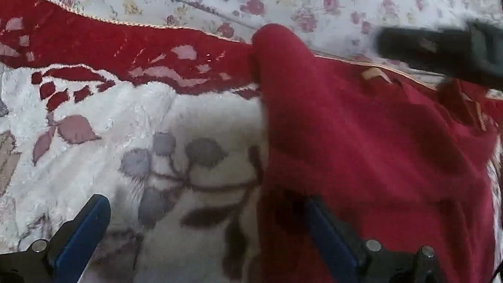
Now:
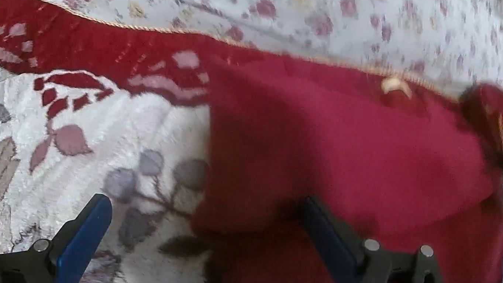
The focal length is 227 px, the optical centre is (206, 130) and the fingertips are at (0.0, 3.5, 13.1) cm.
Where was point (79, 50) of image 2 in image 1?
[77, 45]
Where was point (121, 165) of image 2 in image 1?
[137, 146]
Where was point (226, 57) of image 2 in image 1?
[221, 51]
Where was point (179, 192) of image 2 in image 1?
[193, 169]
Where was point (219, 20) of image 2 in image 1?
[212, 17]
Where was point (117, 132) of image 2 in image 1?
[127, 117]
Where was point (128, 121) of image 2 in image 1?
[136, 107]
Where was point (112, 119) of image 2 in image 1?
[118, 107]
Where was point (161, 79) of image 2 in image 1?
[163, 70]
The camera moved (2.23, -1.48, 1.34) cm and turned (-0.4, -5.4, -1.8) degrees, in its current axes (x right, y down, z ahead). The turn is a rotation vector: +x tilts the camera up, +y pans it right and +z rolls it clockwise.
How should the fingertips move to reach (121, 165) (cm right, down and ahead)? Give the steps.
Same point in image 1: (137, 146)
Lens distortion: small
Without the rotation = (137, 146) rotated by (0.4, 5.4, 1.8) degrees = (159, 142)
Shift in x = 159 - 121 = 38 px
Pixels from centre = 159 - 206 = -47 px
Depth = (focal length * move right - pixels from centre * move ahead) / shift = (227 * 2.23 - (-47) * 1.34) / 38 = (506.21 - (-62.98)) / 38 = 569.19 / 38 = 15.0 cm
Right of the camera: about -5.9 cm
Down from the camera: about 2.5 cm
Offset = (right, down, depth) - fingertips = (-5.9, 2.5, 15.0) - (0.0, 3.5, 13.1) = (-5.9, -1.0, 1.9) cm
If I closed now, would that point be between the fingertips? no
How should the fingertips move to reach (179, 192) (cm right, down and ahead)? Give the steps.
Same point in image 1: (193, 169)
Lens distortion: small
Without the rotation = (193, 169) rotated by (0.4, 5.4, 1.8) degrees = (213, 167)
Shift in x = 213 - 179 = 34 px
Pixels from centre = 213 - 206 = 7 px
Depth = (focal length * move right - pixels from centre * move ahead) / shift = (227 * 2.23 - 7 * 1.34) / 34 = (506.21 - 9.38) / 34 = 496.83 / 34 = 14.6 cm
Right of the camera: about -1.8 cm
Down from the camera: about 4.2 cm
Offset = (right, down, depth) - fingertips = (-1.8, 4.2, 14.6) - (0.0, 3.5, 13.1) = (-1.8, 0.7, 1.5) cm
If I closed now, would that point be between the fingertips? maybe
